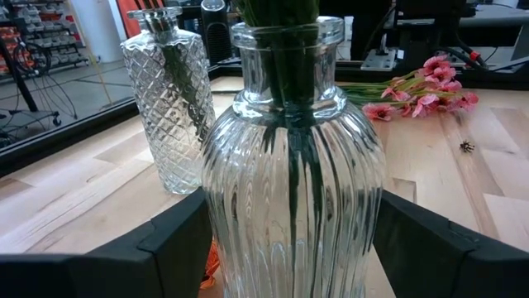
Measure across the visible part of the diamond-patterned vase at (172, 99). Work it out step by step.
Real size ≈ 5.1 cm
Endpoints: (138, 106), (210, 92)
Size in pixels = √((210 − 138)² + (106 − 92)²) = 73 px
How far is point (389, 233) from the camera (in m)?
0.09
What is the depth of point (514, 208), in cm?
18.0
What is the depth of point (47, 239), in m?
0.18
